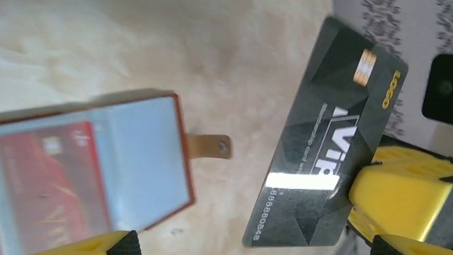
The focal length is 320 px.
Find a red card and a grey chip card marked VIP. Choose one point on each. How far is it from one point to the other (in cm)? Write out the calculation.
Red card: at (51, 165), depth ≈ 19.0 cm
Grey chip card marked VIP: at (351, 81), depth ≈ 11.6 cm
Gap across the image ≈ 16.3 cm
Depth gap = 19.0 - 11.6 = 7.4 cm
Straight-line distance = √(gap across the image² + depth gap²) = √(16.3² + 7.4²) = 17.9 cm
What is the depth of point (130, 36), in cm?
24.5
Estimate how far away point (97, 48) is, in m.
0.224
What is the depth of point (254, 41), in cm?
38.5
